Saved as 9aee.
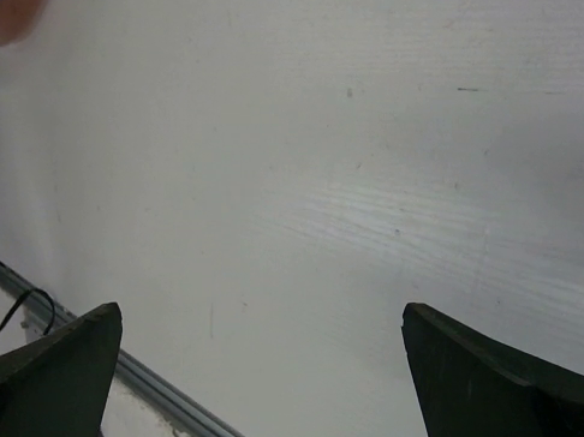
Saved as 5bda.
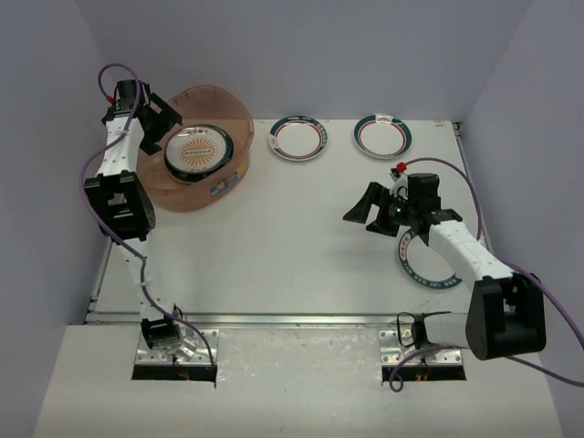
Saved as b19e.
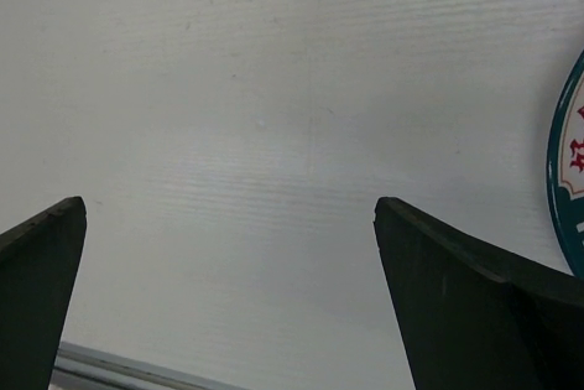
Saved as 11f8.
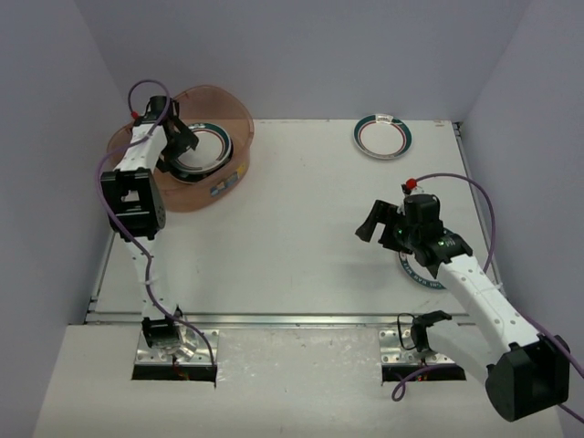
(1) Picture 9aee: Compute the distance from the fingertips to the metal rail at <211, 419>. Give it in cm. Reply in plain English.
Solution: Distance from the claw tips to the metal rail at <211, 419> is estimated at 28.0 cm.
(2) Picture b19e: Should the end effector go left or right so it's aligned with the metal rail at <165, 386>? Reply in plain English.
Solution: To center on the metal rail at <165, 386>, the arm must translate left.
